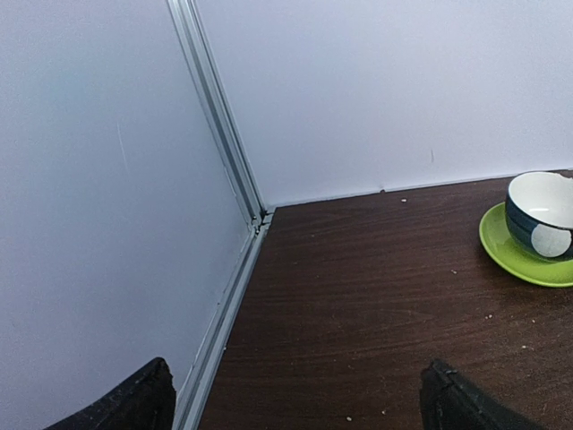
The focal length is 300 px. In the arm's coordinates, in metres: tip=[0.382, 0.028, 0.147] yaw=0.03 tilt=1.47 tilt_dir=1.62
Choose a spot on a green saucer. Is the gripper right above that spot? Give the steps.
Green saucer: pixel (540, 272)
Going straight down, the gripper lands: below the picture
Gap right in the picture ~ 0.224 m
Gap up in the picture ~ 0.123 m
Picture right, in the arm's axes = (cos(yaw), sin(yaw)) = (cos(0.03), sin(0.03)) = (1.000, 0.030)
Picture up, in the arm's axes = (-sin(yaw), cos(yaw)) = (-0.030, 1.000)
Move = gap right * picture right + gap up * picture up = 0.224 * (1.000, 0.030) + 0.123 * (-0.030, 1.000) = (0.220, 0.130) m
Goal = tip + move = (0.382, 0.028) + (0.220, 0.130) = (0.602, 0.158) m
Length of the move = sqrt(0.220**2 + 0.130**2) = 0.256 m
Lined up (within 0.02 m)? 0.256 >= 0.02, so no
